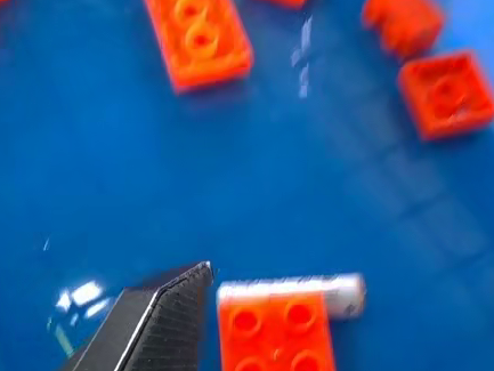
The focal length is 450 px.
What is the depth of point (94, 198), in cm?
15.9
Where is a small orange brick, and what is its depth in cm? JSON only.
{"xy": [278, 359], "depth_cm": 12.7}
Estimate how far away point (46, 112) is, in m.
0.169
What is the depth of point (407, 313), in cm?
15.3
